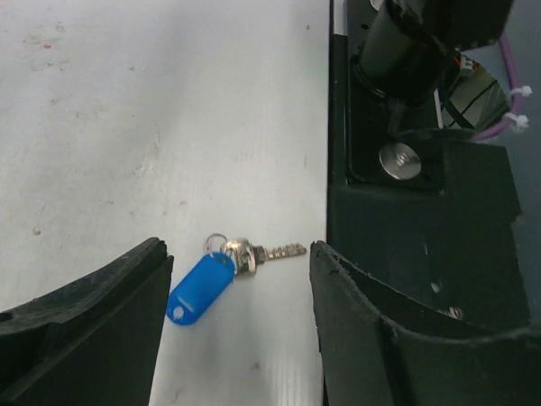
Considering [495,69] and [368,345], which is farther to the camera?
[495,69]

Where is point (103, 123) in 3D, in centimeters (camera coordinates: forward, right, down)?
(26.3, -11.6, -5.5)

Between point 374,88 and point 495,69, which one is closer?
point 374,88

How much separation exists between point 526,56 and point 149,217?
357mm

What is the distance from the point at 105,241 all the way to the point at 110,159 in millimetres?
57

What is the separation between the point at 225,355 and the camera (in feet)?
0.701

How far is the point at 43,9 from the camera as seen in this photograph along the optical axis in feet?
0.980

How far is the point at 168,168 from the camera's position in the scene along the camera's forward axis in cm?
25.7

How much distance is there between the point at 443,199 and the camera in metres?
0.277

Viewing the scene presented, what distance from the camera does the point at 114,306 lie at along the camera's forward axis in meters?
0.089

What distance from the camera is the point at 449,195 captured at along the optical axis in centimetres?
28.0

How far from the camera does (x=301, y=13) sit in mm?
343

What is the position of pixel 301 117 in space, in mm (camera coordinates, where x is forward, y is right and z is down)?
(293, 23, -63)

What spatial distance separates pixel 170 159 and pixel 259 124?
6.9 centimetres

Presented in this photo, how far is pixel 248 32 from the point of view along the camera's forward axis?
32.2 cm

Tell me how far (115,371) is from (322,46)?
304 mm

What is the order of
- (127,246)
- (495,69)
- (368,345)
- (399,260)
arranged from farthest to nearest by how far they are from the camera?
(495,69)
(399,260)
(127,246)
(368,345)

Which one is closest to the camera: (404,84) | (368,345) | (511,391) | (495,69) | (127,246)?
(511,391)

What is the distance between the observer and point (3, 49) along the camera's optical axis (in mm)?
276

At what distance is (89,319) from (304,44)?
0.992 feet

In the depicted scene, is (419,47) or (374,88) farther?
(374,88)

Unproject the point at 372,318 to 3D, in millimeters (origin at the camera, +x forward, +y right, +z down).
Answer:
(76, 19, 22)

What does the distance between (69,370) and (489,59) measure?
15.72 inches
